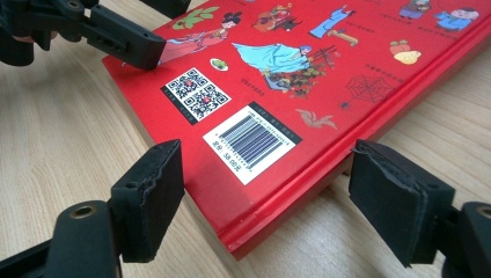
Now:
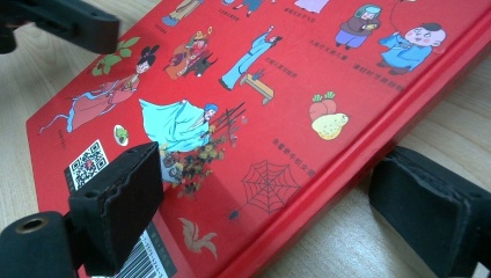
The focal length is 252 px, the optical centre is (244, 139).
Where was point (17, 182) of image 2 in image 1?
[69, 163]
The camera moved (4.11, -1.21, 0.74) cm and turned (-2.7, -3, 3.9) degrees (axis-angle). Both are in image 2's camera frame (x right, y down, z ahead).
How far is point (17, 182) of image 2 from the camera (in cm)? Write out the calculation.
Match in image 1: (69, 163)
Lens distortion: small
Corrected for the turn = (69, 163) rotated by (2.7, 3, -3.9) degrees = (90, 161)
Disparity in x = 90 − 17 = 73 px
Pixels from centre = 90 − 244 = -154 px
Depth = (focal length × move right − pixels from centre × move ahead) / disparity = (252 × 4.11 − (-154) × 0.74) / 73 = (1035.72 − (-113.96)) / 73 = 1149.68 / 73 = 15.7 cm
